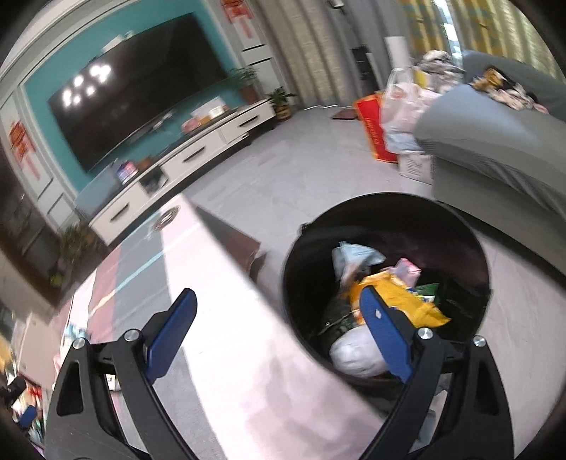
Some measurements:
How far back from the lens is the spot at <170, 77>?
153 centimeters
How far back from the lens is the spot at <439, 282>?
25 centimeters
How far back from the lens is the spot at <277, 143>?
181 centimeters
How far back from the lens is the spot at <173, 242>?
39 centimeters
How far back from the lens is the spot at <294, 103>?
241 centimeters
